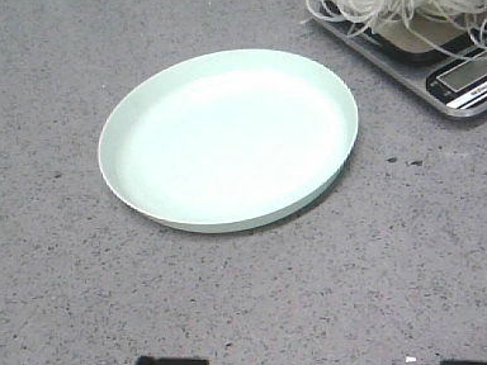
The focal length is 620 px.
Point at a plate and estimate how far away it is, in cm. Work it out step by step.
Position in the image: (235, 137)
Edge pixels: (99, 161), (358, 121)
Span in pixels = sqrt((358 - 99)**2 + (161 - 121)**2) = 262 px
Actual span ~ 18.0 cm
Depth = focal length * actual span / span in pixels = 620 * 18.0 / 262 = 42.6 cm
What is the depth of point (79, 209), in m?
0.43
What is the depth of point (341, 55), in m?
0.51
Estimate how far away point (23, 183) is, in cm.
45.2
